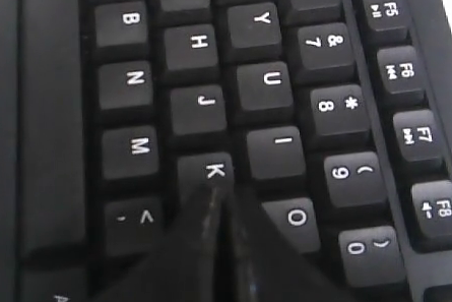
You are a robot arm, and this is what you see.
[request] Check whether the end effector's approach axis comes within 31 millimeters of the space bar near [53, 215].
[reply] no
